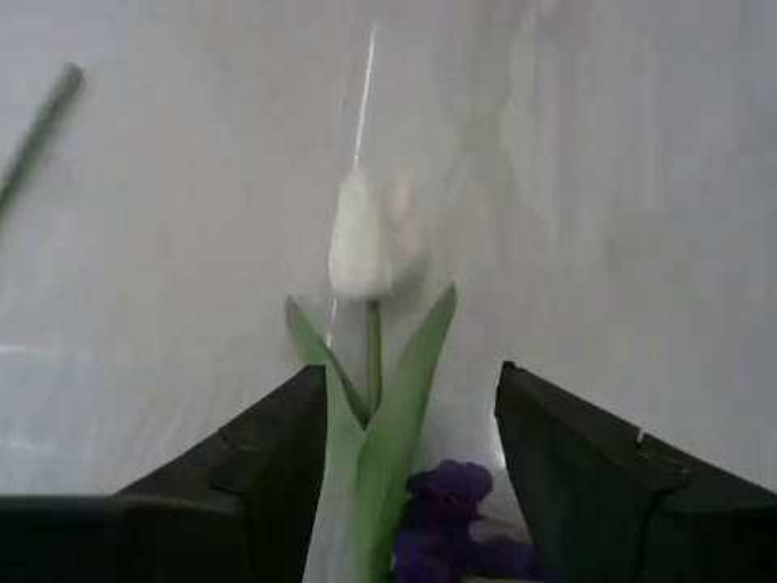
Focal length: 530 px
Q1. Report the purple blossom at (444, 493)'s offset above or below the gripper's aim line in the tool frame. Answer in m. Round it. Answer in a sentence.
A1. Shift 0.06 metres down to line up.

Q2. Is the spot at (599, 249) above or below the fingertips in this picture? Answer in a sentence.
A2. In the picture, the spot at (599, 249) is above the fingertips.

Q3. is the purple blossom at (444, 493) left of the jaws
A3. no

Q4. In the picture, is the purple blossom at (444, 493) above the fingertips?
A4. No.

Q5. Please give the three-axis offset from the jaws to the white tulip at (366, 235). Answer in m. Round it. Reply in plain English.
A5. 0.01 metres to the left, 0.01 metres up and 0.09 metres forward to reach the white tulip at (366, 235).

